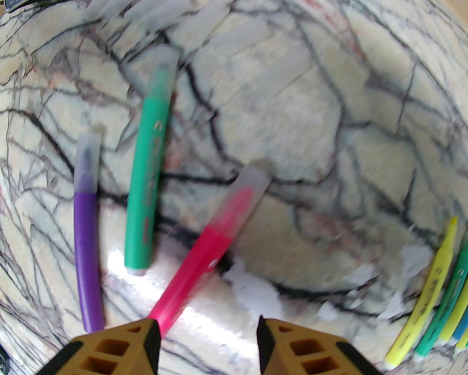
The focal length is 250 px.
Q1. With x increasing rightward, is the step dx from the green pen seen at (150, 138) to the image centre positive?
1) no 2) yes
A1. 2) yes

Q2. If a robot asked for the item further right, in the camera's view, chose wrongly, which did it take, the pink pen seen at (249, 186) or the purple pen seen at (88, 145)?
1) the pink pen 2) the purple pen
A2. 2) the purple pen

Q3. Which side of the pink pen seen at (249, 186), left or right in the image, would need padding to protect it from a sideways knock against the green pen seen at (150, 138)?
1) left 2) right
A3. 1) left

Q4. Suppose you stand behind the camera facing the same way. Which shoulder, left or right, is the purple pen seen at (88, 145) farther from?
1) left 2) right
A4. 2) right

